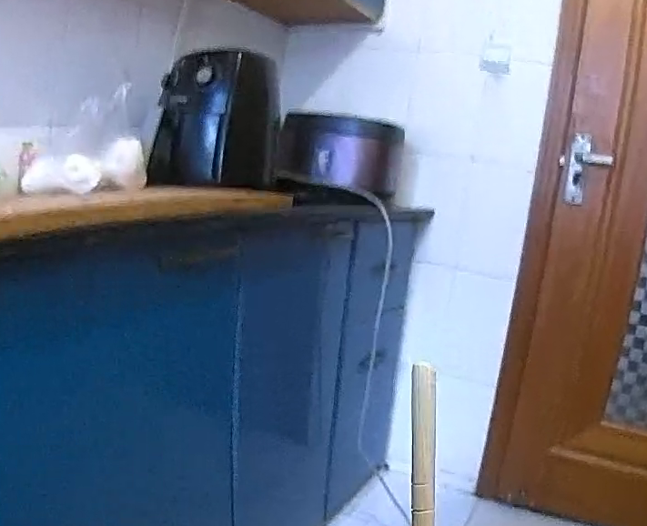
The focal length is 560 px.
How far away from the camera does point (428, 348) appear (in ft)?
5.06

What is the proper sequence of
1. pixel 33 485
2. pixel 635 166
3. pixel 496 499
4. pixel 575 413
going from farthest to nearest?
pixel 496 499, pixel 575 413, pixel 635 166, pixel 33 485

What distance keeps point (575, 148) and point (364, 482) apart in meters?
1.06

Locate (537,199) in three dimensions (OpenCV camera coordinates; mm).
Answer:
(524, -177, 1345)

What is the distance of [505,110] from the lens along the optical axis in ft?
4.57

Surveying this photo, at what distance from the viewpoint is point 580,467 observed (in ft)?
4.36

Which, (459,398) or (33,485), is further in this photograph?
(459,398)

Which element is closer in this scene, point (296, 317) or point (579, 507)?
point (296, 317)

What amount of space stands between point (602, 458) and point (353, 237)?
88.6 centimetres

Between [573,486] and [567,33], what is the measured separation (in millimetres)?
1229

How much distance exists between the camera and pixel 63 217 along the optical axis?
520 mm

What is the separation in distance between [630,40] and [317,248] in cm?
94.9

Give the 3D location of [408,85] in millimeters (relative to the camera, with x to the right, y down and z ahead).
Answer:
(213, -502, 1513)

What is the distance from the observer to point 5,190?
35.05 inches

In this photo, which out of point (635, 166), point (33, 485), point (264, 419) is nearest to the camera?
point (33, 485)

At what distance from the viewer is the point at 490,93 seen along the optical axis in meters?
1.41

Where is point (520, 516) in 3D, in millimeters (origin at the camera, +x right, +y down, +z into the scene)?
(546, 698, 1382)

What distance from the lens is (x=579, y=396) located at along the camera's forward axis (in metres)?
1.32

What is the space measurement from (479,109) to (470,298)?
1.688ft

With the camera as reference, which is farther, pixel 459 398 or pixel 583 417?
pixel 459 398

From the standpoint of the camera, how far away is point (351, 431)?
133.5 cm

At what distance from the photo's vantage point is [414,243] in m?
1.51

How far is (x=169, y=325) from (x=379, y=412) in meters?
0.91
